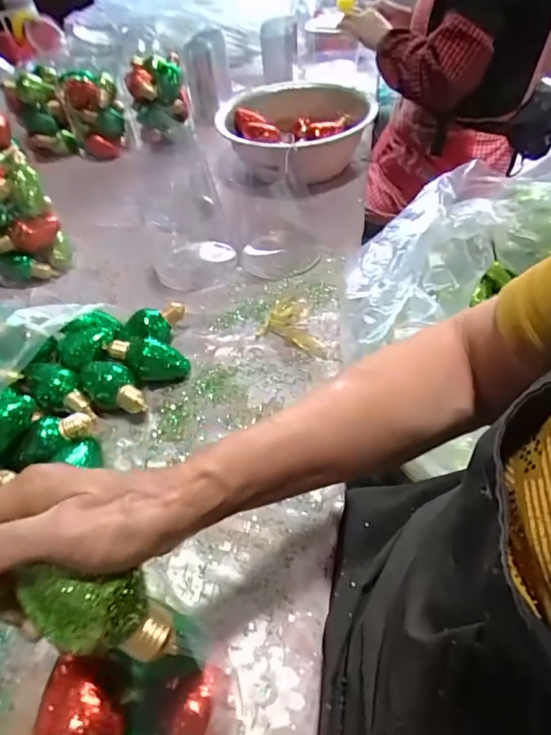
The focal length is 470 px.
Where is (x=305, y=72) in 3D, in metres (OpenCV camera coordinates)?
(0.084, -0.819, 1.313)

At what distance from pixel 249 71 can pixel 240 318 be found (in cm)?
102.7

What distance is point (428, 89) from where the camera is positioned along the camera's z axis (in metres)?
0.866

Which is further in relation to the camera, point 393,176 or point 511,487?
point 393,176

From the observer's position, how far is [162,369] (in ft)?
1.843

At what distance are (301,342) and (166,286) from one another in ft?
0.796

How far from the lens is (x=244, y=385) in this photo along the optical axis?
56.4 cm

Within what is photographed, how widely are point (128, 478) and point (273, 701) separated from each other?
24.2 centimetres

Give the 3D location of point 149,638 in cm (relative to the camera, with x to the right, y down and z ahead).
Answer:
(-6.5, 14.1, 24.6)

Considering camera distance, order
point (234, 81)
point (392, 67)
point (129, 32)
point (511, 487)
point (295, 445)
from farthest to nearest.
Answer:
point (129, 32) → point (234, 81) → point (392, 67) → point (295, 445) → point (511, 487)

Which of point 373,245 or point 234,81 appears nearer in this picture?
point 373,245

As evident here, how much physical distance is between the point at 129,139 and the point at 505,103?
2.521 ft

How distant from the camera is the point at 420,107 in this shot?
0.966m

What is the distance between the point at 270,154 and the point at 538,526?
2.453 feet

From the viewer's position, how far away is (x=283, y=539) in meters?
0.432

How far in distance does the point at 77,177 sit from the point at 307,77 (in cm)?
70.7

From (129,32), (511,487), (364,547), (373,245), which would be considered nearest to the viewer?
(511,487)

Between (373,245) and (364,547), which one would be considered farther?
(373,245)

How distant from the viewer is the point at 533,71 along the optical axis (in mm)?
933

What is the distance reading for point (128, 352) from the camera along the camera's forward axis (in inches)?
21.83

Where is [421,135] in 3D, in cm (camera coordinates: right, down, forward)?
(31.5, -50.4, 102.5)

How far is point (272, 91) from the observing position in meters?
0.949

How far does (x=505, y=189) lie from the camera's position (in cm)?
72.5
